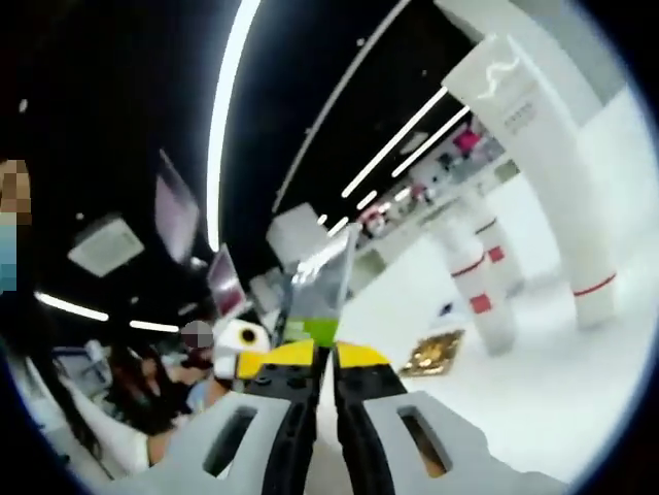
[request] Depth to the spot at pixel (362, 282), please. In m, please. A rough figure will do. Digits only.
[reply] 3.71
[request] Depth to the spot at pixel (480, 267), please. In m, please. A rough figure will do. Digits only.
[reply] 0.12
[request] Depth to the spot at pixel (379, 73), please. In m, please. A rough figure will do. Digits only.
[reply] 2.45
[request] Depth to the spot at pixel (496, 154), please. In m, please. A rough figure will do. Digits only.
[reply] 2.79
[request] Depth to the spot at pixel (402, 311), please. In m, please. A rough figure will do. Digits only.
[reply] 0.36
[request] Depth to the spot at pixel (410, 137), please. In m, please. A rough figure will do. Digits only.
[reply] 4.46
